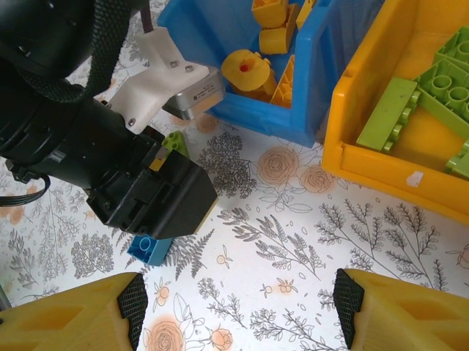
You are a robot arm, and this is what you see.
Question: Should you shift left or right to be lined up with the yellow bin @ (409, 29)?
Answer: right

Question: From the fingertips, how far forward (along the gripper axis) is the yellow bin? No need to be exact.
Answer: 21 cm

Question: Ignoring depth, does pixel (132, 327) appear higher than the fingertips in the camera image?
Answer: no

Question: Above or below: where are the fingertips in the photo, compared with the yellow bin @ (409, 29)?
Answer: below

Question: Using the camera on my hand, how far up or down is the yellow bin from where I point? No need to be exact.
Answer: 8 cm up

